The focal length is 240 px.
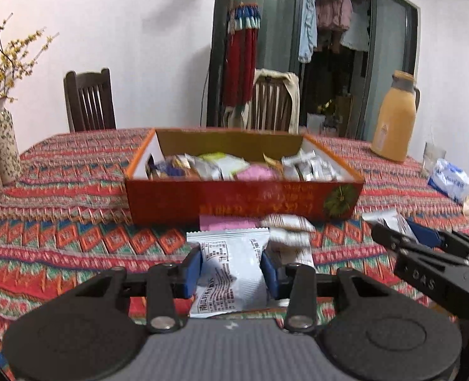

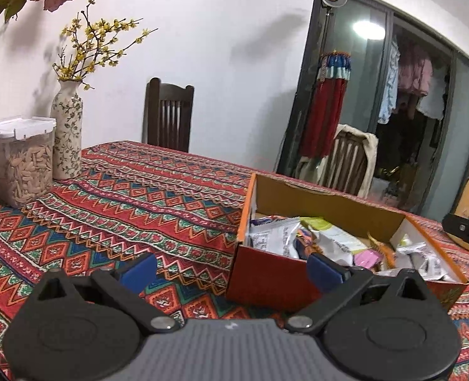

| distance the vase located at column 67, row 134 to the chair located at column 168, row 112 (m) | 0.66 |
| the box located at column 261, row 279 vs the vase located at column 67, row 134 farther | vase |
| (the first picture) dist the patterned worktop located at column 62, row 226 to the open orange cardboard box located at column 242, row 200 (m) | 0.25 |
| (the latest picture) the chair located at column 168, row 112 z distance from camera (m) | 0.97 |
